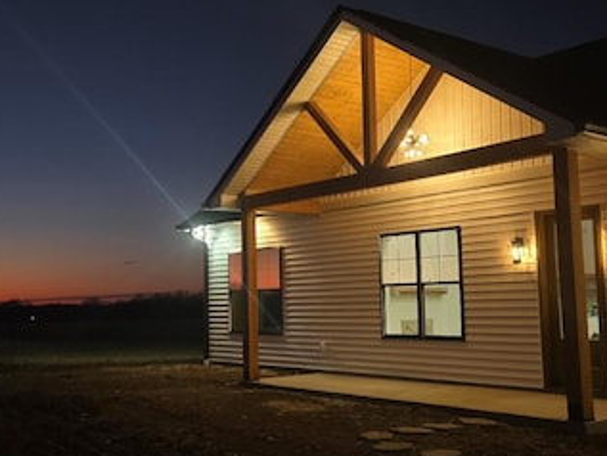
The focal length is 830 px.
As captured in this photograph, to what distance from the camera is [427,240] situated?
13160 millimetres

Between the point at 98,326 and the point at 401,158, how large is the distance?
33661mm

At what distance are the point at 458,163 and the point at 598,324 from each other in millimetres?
2873

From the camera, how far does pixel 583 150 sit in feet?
30.6

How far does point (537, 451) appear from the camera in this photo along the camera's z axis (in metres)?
8.03

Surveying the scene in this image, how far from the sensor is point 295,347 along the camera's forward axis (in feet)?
50.7

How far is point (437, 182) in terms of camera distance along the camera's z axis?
12658 millimetres

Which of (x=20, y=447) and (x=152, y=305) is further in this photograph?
(x=152, y=305)

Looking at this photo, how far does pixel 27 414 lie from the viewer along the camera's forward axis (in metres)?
10.7

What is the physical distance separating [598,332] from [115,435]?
6.20 m

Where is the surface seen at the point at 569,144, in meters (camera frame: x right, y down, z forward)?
(2.80, -0.88, 8.93)

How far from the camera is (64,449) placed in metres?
8.26

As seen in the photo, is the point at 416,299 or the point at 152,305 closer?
the point at 416,299

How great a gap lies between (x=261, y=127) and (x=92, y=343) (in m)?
17.4

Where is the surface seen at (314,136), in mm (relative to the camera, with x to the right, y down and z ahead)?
(186, -1515, 13854)

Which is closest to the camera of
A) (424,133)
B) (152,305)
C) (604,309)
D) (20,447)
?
(20,447)

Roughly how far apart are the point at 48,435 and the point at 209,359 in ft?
28.5

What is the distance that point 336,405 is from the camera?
11249 millimetres

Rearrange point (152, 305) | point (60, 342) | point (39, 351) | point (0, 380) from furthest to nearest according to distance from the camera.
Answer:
1. point (152, 305)
2. point (60, 342)
3. point (39, 351)
4. point (0, 380)

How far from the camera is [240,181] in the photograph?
44.8ft

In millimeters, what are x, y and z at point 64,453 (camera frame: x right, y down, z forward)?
(-2338, 2195, 8080)

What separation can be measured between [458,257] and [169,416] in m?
4.95

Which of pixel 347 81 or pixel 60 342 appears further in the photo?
pixel 60 342
